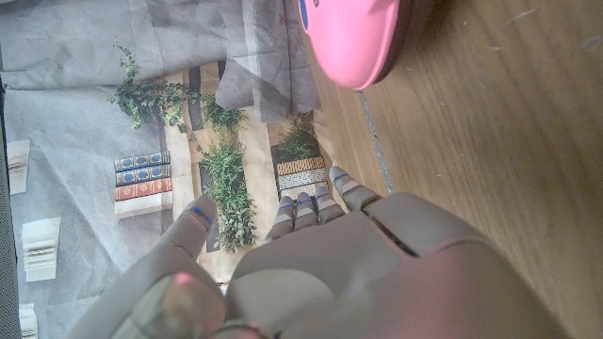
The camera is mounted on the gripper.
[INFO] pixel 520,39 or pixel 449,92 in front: pixel 520,39
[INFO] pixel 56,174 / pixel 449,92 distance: 82.7 centimetres
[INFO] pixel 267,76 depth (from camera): 59.0 centimetres
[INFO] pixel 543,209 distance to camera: 10.3 centimetres
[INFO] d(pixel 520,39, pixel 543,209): 7.5 centimetres
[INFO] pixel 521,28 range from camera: 9.4 centimetres
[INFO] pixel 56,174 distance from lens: 54.3 centimetres
